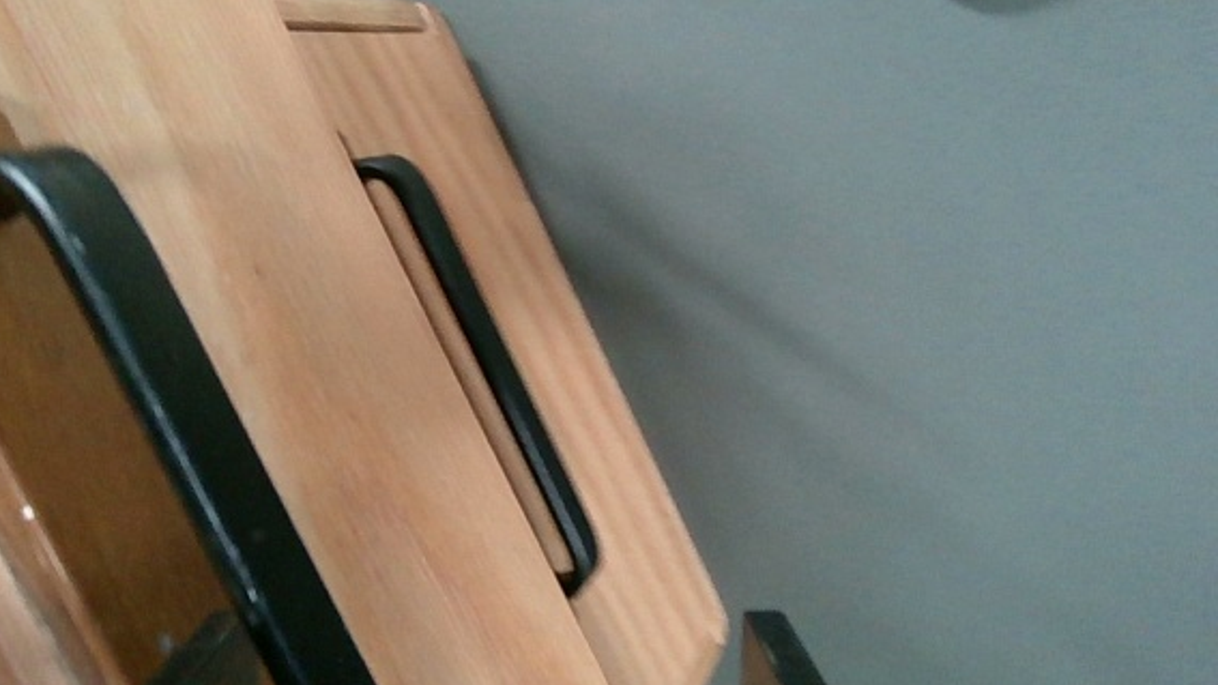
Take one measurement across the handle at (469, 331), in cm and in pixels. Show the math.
Real span ≈ 15.9 cm
Edge pixels: (383, 157), (589, 575)
Span in pixels = √((589 - 383)² + (575 - 157)²) = 466 px
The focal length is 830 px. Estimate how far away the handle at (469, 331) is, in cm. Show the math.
Distance = focal length × real span / span in pixels = 830 × 15.9 / 466 = 28.3 cm
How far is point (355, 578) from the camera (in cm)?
19.1
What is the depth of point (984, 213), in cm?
31.4
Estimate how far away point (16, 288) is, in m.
0.15
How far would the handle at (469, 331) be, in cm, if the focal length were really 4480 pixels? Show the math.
Distance = focal length × real span / span in pixels = 4480 × 15.9 / 466 = 152.9 cm
